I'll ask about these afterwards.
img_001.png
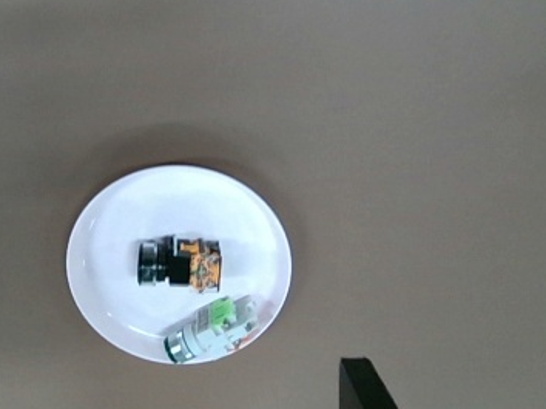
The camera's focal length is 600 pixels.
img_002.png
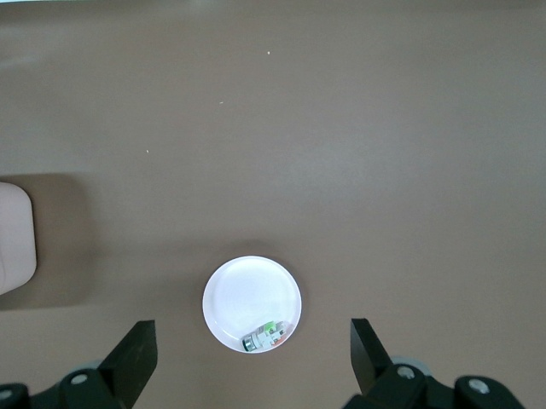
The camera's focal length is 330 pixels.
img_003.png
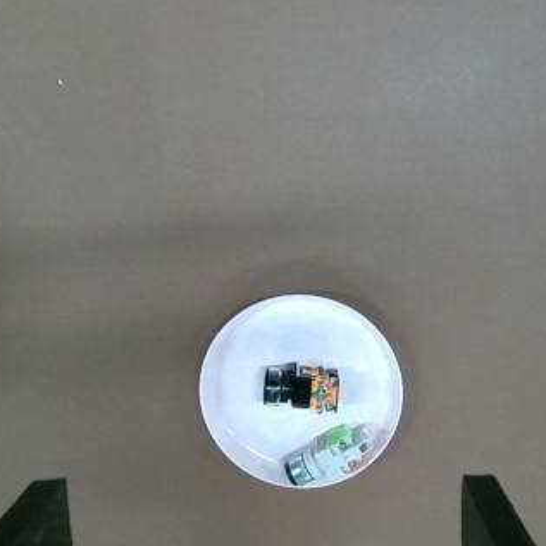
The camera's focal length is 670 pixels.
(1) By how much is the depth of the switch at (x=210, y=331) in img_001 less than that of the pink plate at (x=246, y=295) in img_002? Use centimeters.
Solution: 14.0
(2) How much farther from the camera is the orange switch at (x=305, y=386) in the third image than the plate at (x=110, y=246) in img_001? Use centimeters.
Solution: 9.2
